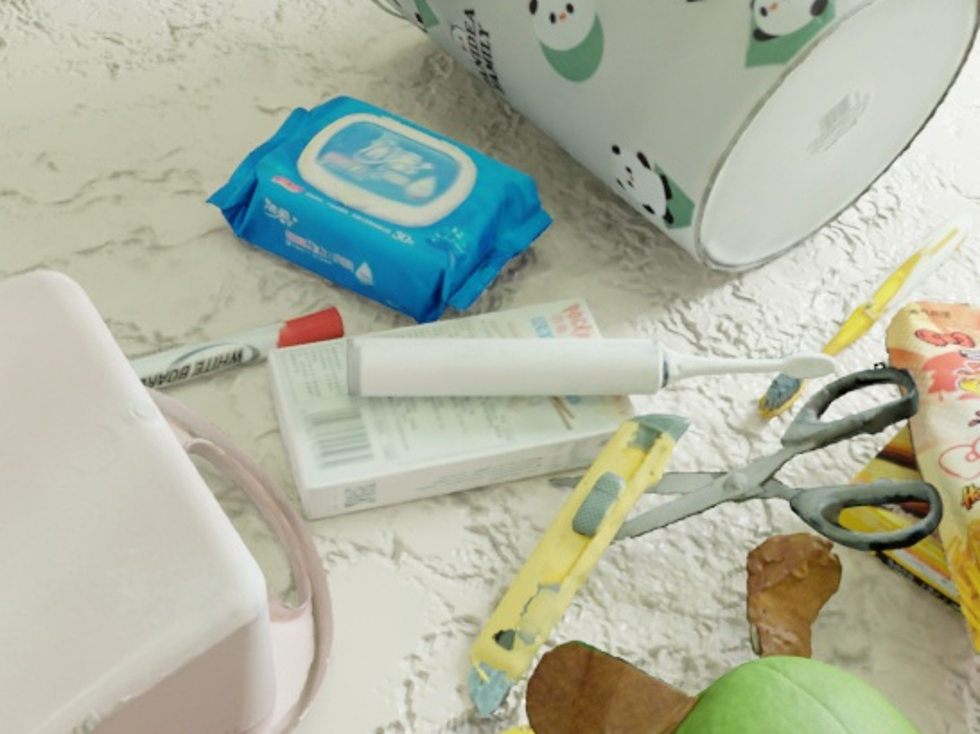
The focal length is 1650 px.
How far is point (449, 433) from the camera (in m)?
0.74
